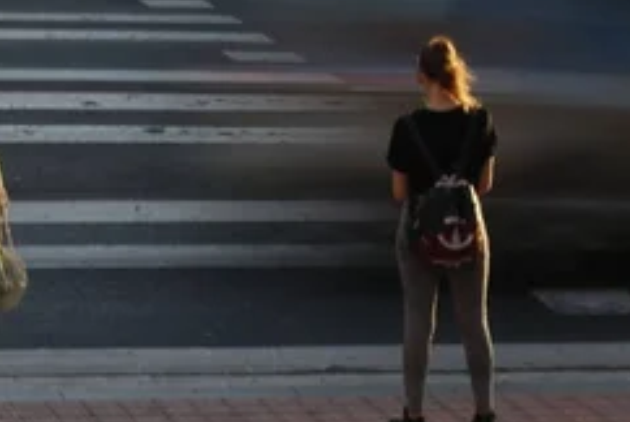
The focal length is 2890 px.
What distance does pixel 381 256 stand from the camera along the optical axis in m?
14.4

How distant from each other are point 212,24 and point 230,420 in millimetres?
11218

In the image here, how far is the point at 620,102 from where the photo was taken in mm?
14727

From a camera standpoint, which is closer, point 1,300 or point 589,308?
point 1,300

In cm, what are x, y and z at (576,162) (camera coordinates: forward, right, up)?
(1484, 134, 25)

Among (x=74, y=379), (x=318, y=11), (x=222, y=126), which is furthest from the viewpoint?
(x=318, y=11)

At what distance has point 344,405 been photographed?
452 inches

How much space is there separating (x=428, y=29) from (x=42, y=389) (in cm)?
542

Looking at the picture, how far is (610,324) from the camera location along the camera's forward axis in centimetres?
1329

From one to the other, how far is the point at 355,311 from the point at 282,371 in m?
1.22

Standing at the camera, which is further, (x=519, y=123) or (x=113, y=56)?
(x=113, y=56)

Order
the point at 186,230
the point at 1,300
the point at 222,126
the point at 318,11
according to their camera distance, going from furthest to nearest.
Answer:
the point at 318,11, the point at 222,126, the point at 186,230, the point at 1,300

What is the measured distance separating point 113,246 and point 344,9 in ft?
18.6

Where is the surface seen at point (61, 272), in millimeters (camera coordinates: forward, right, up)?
(13779, -1212, -293)

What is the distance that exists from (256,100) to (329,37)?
191cm

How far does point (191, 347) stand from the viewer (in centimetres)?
1252

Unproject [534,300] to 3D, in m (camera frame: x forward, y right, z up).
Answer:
(13.70, 1.03, -0.42)

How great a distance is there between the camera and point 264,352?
12.5m

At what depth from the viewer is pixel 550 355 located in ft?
41.6

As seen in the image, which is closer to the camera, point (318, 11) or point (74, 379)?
point (74, 379)

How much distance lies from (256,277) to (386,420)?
8.90 feet

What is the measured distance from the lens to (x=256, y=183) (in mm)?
15867

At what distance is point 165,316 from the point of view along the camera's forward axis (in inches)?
513
